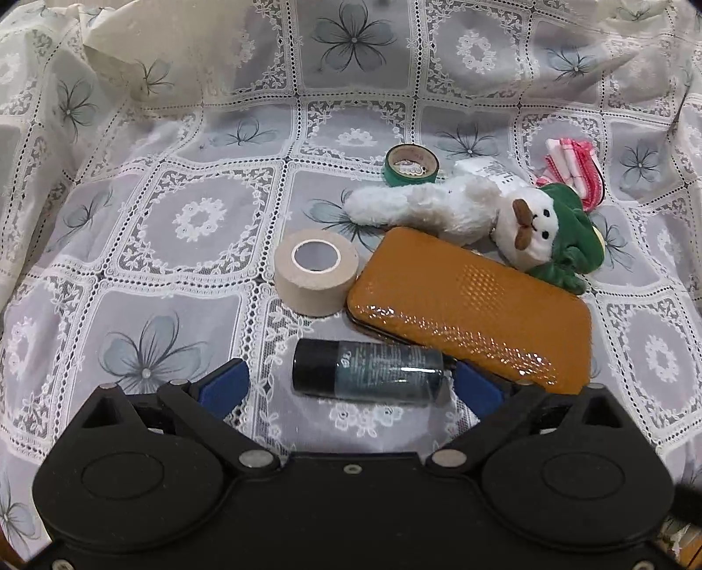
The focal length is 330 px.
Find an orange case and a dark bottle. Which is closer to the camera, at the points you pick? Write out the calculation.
Orange case: at (469, 307), depth ≈ 17.2 cm
Dark bottle: at (367, 372), depth ≈ 14.0 cm
Compare the depths: 14.0 < 17.2
Answer: dark bottle
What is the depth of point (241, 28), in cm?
23.2
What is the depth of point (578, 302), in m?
0.18
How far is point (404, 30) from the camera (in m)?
0.23
